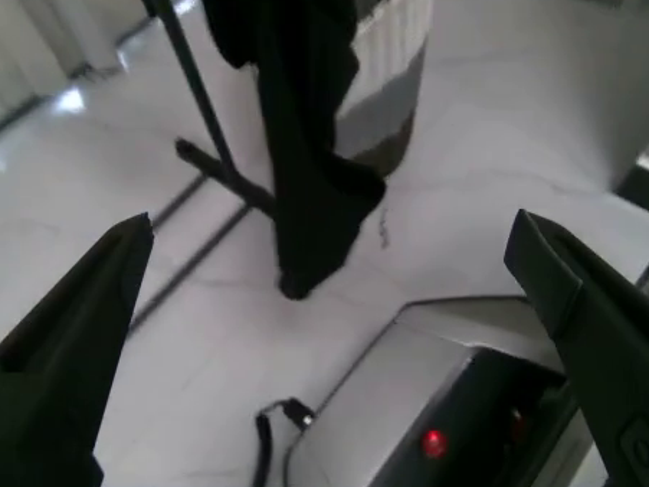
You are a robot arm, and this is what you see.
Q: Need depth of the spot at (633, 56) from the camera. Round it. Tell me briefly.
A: I'd estimate 112 cm.
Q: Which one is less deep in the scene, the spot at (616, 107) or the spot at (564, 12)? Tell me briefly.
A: The spot at (616, 107), by the look of it.
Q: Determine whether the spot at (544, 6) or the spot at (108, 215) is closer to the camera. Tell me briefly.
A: It looks like the spot at (108, 215) is nearer.
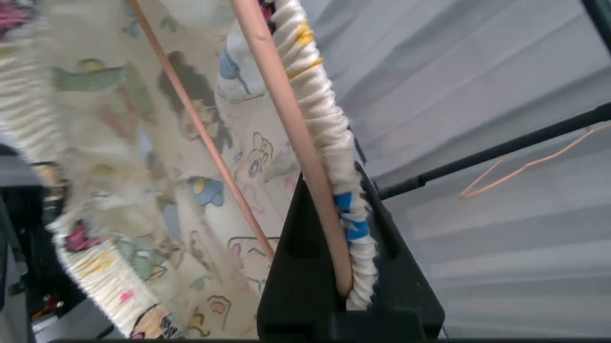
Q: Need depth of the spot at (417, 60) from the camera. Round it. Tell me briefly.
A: I'd estimate 133 cm.
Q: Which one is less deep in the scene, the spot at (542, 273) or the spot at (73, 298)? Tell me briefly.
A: The spot at (73, 298), by the look of it.
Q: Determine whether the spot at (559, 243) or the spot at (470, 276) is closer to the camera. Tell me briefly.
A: It looks like the spot at (559, 243) is nearer.
